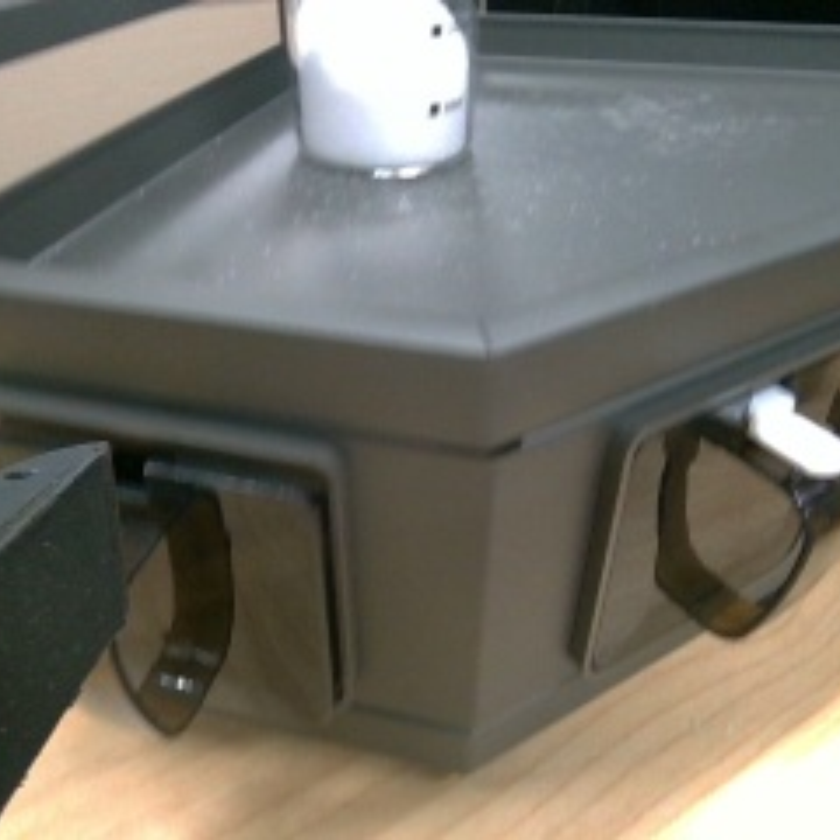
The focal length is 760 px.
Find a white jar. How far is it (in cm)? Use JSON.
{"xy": [379, 78], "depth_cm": 20.9}
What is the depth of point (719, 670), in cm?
20.2
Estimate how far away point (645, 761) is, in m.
0.182
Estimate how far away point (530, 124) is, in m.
0.261
